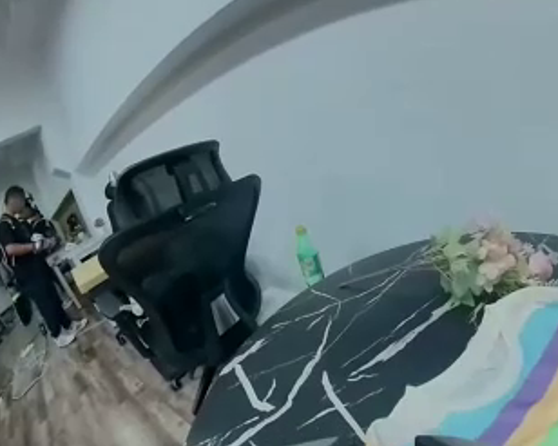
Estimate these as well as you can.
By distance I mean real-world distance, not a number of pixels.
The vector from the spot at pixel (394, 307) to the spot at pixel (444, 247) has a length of 11.6 cm.
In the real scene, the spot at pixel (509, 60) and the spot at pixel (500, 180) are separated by 33.5 cm, point to point.
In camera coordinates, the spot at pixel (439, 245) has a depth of 35.4 cm.
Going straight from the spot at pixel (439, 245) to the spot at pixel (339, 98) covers 72.9 cm.
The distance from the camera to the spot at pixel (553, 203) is 53.2 cm.
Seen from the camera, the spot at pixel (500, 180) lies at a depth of 63.2 cm.
